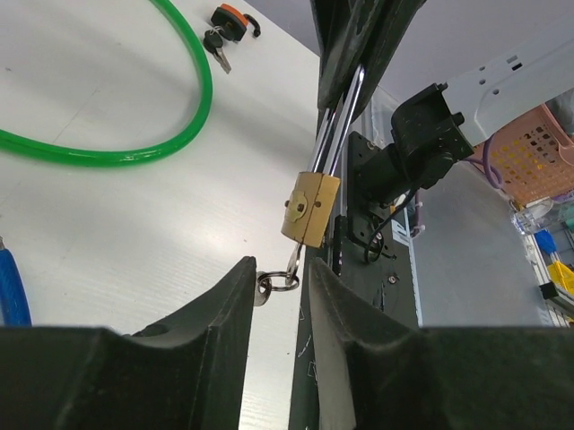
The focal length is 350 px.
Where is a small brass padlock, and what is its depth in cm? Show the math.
Pixel: (309, 205)
Edge pixels: (297, 242), (319, 173)
Size in pixels = √((319 - 297)² + (242 - 173)²) = 72 px
True size ≈ 2.5 cm
Depth = focal length · true size / size in pixels = 350 · 2.5 / 72 = 12.2 cm
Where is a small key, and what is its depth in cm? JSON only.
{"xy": [212, 39], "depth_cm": 42.6}
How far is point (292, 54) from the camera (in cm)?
55.9
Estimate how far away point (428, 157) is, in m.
0.379
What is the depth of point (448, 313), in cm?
46.0
